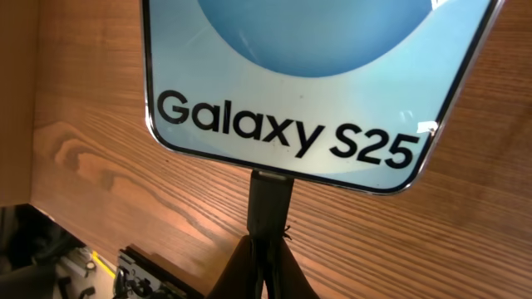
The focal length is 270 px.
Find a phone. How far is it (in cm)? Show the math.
Pixel: (303, 88)
Edges: (145, 97), (456, 97)
Size in the image = 456 - 145 = 311 px
Real size: about 7.0 cm
Depth = focal length * real size / size in the image = 270 * 7.0 / 311 = 6.1 cm
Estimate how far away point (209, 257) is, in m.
0.40
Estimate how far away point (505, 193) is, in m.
0.24
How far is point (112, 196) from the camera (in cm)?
51.2
